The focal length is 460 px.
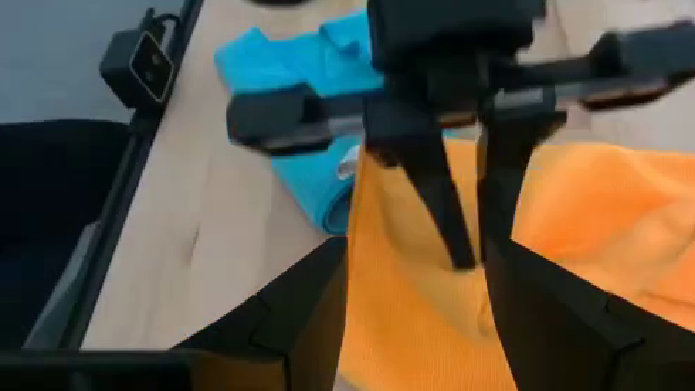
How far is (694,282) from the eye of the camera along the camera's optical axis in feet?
0.794

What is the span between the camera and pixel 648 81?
161mm

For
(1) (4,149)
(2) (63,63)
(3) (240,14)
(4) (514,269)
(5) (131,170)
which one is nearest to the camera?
(4) (514,269)

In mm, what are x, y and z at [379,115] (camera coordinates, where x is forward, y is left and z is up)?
(176, -13, 31)

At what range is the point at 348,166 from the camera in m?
0.304

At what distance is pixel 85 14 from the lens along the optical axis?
1.964m

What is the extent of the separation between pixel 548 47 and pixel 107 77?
1.126 feet

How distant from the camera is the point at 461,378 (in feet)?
0.781

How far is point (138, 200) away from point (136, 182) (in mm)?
17

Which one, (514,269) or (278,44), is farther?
(278,44)

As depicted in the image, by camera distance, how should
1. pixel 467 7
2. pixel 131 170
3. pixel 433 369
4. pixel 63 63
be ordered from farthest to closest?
pixel 63 63, pixel 131 170, pixel 433 369, pixel 467 7

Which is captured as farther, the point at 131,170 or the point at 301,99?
the point at 131,170

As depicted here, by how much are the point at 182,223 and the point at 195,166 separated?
47mm

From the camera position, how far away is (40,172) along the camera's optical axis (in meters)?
0.622

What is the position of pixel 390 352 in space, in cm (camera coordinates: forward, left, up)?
(24.6, -2.4, -8.3)

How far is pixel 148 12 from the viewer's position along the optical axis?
0.394 metres

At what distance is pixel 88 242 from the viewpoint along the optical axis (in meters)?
0.330

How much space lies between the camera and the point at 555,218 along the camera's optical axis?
0.859ft

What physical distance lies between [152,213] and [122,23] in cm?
189.1

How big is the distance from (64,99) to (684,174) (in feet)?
6.319

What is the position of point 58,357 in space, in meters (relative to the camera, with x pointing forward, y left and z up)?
(0.037, 0.022, -0.012)

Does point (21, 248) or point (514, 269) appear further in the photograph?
point (21, 248)

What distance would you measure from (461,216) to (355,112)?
59mm
